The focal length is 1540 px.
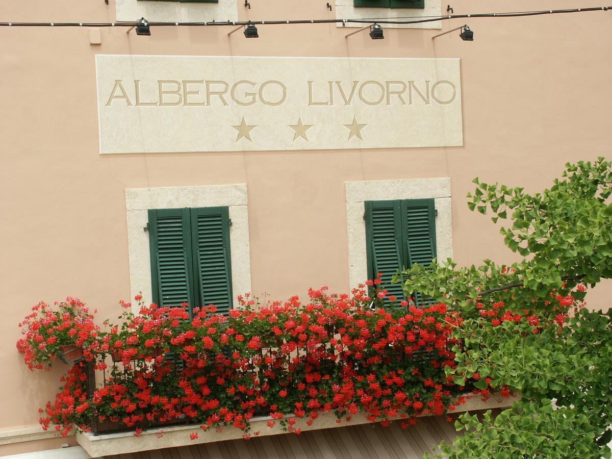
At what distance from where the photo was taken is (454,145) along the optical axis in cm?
1716

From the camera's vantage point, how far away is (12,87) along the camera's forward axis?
14562 millimetres

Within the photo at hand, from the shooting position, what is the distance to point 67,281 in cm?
1491

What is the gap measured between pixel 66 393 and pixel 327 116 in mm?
4223

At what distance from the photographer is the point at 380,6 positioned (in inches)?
652

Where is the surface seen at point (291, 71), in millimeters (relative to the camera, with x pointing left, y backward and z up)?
(152, -16109, 1654)

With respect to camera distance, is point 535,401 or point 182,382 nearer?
point 535,401

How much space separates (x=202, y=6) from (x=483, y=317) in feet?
14.1

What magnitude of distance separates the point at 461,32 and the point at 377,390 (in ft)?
15.0

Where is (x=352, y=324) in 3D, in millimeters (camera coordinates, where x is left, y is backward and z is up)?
(-442, -14570, -897)

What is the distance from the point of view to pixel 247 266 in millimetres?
15883

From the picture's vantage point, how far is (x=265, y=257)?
1603 cm

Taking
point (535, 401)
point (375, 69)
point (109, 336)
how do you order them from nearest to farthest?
point (535, 401)
point (109, 336)
point (375, 69)

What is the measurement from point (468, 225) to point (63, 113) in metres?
4.95

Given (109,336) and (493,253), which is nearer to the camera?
(109,336)

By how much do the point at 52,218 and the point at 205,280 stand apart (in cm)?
173

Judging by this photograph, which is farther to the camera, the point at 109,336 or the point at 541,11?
the point at 541,11

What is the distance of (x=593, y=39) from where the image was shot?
58.7 ft

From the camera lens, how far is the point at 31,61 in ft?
48.1

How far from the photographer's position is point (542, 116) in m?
17.7

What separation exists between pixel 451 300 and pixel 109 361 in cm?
700

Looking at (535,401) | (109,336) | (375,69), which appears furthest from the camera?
(375,69)

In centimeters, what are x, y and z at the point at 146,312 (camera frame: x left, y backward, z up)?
(146, -1402, -76)
